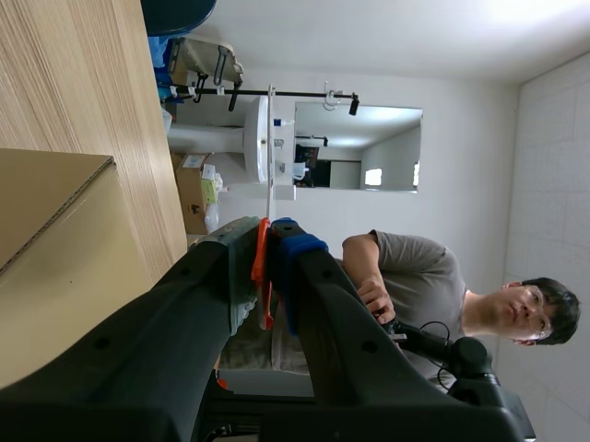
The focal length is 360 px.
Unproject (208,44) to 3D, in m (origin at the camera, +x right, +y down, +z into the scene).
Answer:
(-0.474, -0.904, 1.852)

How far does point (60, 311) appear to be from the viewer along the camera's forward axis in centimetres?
12.5

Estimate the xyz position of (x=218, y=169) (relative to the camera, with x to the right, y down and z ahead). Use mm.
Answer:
(-533, -322, 2362)

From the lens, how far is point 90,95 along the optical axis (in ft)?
1.045

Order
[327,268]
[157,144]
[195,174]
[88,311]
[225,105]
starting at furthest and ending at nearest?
1. [225,105]
2. [195,174]
3. [157,144]
4. [88,311]
5. [327,268]

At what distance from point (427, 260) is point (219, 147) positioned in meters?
1.648

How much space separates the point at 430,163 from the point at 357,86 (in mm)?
713

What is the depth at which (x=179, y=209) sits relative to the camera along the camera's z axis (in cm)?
59.4

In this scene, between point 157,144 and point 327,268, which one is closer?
point 327,268

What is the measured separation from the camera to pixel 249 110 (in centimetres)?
214.3

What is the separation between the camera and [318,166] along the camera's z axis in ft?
8.639

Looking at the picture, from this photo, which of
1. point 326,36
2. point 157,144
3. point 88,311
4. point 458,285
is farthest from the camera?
point 326,36

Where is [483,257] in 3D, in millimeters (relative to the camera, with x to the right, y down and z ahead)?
(1267, 266, 2481)

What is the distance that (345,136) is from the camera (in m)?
2.598

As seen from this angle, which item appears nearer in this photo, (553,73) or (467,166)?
(553,73)

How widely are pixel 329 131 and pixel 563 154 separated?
4.672 feet

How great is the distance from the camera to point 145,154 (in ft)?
1.459

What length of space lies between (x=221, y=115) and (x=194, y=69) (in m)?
0.318

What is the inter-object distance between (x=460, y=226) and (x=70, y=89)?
2.533 metres

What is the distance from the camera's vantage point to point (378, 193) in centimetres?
248.1

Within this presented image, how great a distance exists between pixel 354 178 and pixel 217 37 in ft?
4.253

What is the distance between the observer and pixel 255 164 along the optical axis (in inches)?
86.76

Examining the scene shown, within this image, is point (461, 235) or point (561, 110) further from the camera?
point (461, 235)
